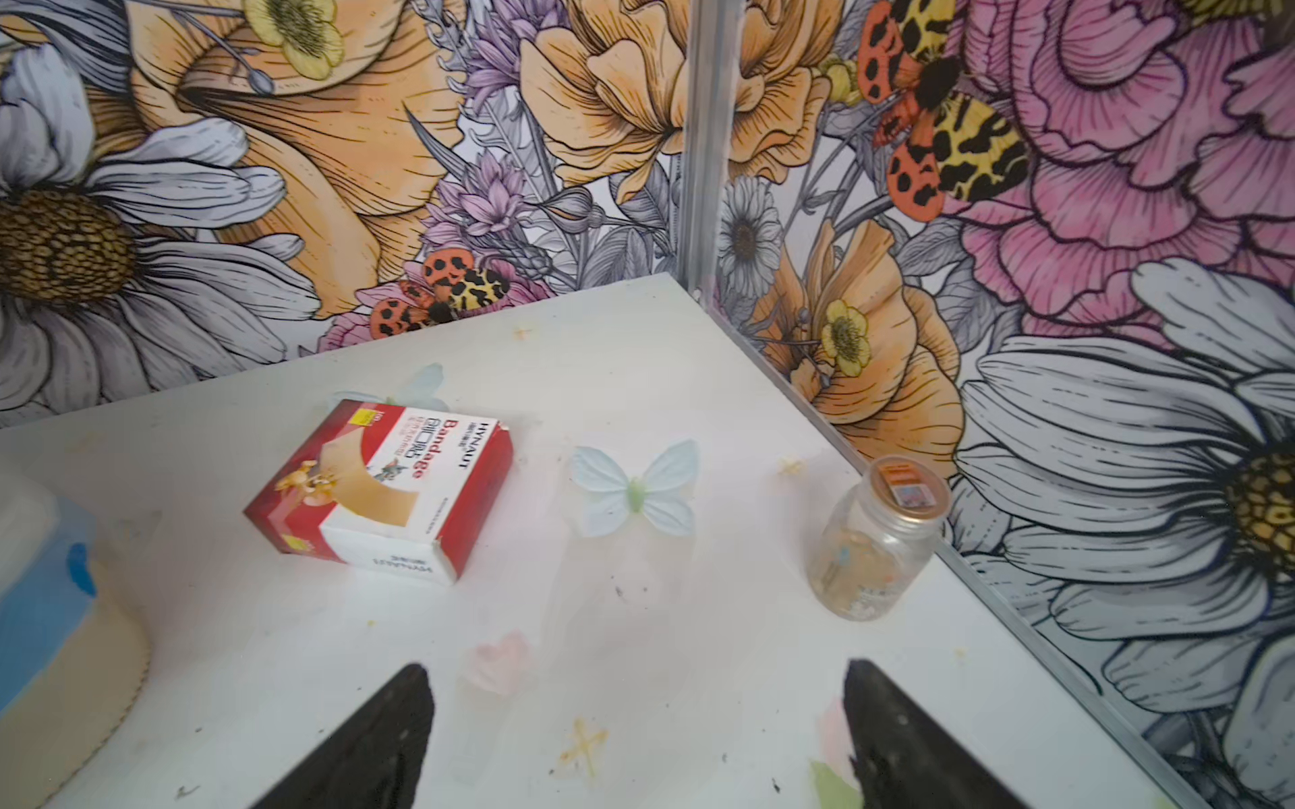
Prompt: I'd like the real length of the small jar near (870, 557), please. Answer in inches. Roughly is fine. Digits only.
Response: 4

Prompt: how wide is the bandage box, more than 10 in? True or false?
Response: False

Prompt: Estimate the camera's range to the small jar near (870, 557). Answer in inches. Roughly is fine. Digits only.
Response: 9

